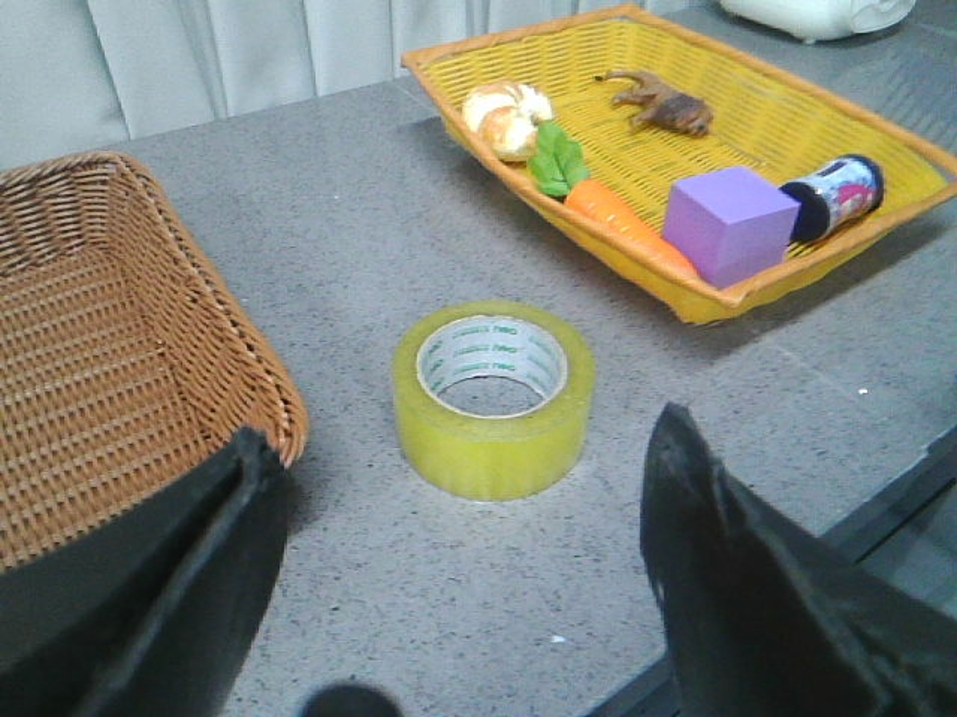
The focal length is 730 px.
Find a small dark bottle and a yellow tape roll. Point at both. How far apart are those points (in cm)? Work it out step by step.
Small dark bottle: pixel (845, 190), depth ≈ 53.5 cm
Yellow tape roll: pixel (476, 456), depth ≈ 36.5 cm
Difference across the image ≈ 31.3 cm
Depth difference = 53.5 − 36.5 = 17.0 cm
Straight-line distance = √(difference across the image² + depth difference²) = √(31.3² + 17.0²) = 35.6 cm
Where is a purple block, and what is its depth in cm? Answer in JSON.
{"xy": [728, 217], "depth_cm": 46.6}
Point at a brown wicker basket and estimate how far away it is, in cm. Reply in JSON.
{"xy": [135, 365], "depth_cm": 44.3}
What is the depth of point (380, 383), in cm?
45.3
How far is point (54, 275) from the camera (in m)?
0.510
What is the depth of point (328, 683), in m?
0.315
